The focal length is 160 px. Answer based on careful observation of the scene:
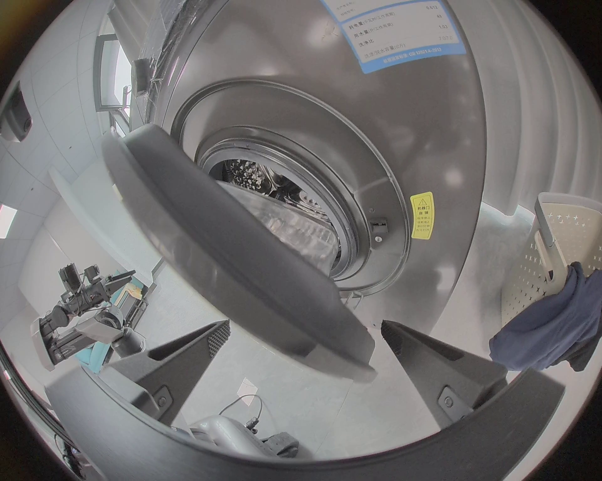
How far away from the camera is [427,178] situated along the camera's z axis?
83 mm

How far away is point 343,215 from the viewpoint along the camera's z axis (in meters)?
0.15

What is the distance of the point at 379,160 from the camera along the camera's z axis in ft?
0.30

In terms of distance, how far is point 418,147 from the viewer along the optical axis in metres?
0.07

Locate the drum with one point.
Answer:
(270,188)

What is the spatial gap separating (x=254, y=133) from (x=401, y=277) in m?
0.21

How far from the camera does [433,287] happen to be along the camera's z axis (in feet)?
0.51

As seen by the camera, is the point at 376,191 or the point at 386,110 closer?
the point at 386,110

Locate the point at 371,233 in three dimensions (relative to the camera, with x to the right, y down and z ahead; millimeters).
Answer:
(67, -6, 149)

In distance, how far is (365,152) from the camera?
93mm

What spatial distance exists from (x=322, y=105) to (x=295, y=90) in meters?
0.02

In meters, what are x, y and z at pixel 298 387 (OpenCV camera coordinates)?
(-0.008, 0.503, 0.443)

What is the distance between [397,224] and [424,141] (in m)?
0.07

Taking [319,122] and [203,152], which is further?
[203,152]

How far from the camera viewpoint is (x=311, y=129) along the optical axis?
99 millimetres

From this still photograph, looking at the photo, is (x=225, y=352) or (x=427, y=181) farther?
(x=225, y=352)

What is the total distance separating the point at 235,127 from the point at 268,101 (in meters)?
0.05

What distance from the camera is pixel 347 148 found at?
98 mm
